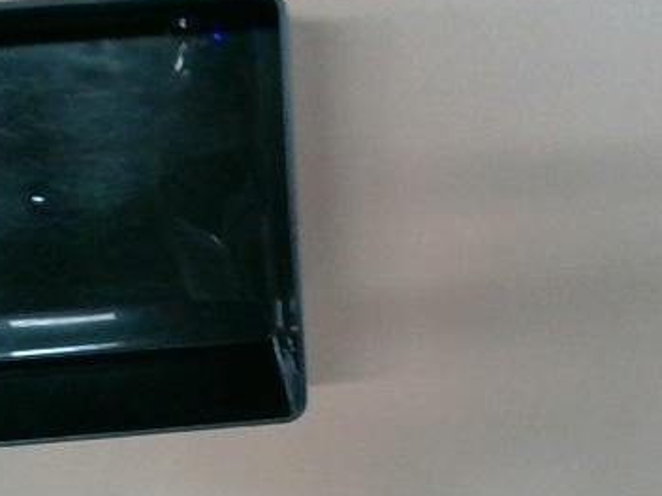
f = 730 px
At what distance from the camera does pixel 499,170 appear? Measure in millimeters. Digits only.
502
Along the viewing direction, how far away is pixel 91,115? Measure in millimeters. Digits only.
456
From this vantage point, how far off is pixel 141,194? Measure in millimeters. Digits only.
475
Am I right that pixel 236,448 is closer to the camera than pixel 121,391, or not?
No
